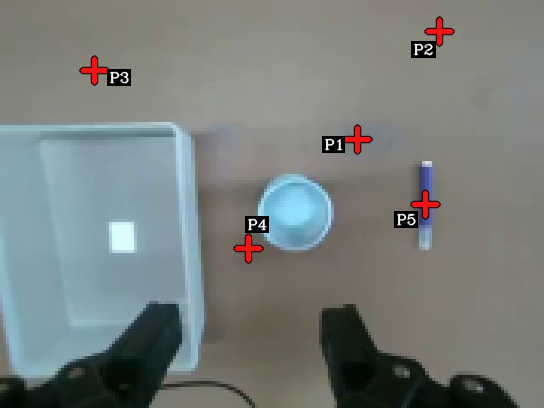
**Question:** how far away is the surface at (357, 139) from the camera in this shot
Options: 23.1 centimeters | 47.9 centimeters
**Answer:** 47.9 centimeters

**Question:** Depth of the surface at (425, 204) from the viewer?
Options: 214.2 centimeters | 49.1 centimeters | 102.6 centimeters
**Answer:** 49.1 centimeters

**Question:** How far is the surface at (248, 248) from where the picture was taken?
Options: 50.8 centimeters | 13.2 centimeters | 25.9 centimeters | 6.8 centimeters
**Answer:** 50.8 centimeters

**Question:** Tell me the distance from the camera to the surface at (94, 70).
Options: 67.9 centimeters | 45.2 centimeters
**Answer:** 45.2 centimeters

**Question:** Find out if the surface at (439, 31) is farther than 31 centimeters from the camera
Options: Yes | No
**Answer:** Yes

